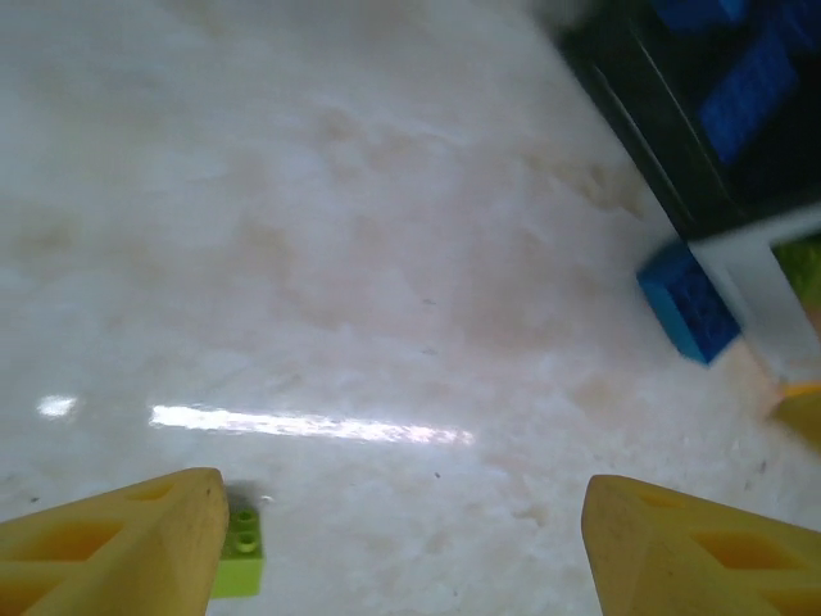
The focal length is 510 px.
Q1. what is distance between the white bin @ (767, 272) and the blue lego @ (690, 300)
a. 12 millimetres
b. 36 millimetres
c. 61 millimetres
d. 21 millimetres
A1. b.

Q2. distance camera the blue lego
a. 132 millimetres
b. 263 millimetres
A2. b.

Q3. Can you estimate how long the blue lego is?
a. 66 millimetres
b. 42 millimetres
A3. a.

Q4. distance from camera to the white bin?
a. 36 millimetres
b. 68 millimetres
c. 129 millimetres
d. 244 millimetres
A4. d.

